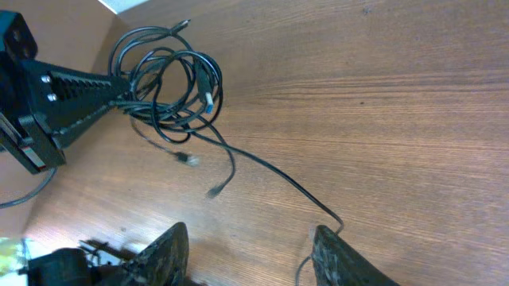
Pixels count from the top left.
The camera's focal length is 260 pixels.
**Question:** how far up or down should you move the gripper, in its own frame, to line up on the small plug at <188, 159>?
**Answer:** 0.169 m down

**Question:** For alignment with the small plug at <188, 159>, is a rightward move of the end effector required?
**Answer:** no

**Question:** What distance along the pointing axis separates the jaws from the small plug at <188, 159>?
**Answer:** approx. 0.375 m

